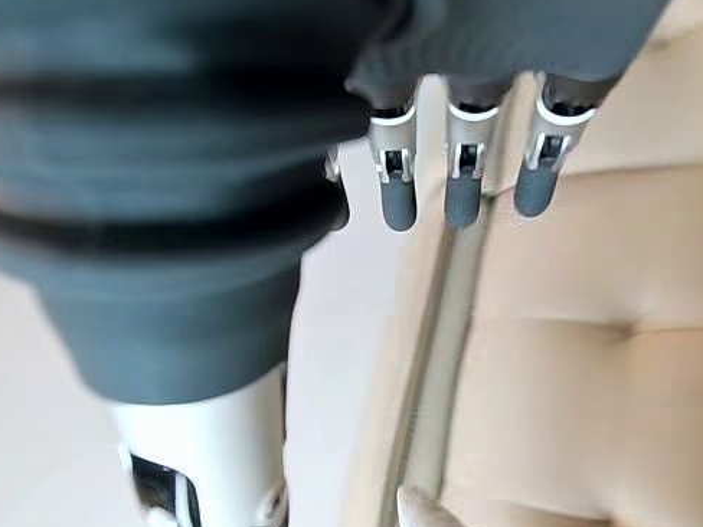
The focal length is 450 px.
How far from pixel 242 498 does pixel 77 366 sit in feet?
0.115

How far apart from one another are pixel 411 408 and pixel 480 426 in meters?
0.101

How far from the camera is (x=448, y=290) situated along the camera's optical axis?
673 mm

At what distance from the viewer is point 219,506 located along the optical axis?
0.075m

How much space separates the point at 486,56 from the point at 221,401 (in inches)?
2.63

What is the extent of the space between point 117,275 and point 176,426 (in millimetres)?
25

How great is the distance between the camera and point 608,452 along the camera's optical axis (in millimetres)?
457

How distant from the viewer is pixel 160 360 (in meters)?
0.064

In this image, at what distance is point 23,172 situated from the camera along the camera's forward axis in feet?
0.188

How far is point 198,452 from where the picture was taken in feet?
0.231

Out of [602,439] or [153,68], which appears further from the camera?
[602,439]

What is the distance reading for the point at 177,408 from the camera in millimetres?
67

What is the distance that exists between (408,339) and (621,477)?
33.5 cm

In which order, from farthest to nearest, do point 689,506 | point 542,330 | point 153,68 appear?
point 542,330, point 689,506, point 153,68

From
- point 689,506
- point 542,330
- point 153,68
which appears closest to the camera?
point 153,68

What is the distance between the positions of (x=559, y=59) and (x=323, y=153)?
0.134 feet

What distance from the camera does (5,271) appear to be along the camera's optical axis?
6.4 cm

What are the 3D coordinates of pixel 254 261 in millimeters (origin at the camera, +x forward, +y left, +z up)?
(61, 13, 0)

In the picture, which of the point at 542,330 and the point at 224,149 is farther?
the point at 542,330

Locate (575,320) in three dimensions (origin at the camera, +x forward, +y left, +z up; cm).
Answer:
(53.5, -27.3, -6.9)

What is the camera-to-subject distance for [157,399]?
66 mm

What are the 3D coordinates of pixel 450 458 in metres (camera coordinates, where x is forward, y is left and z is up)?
(0.588, -0.135, -0.267)
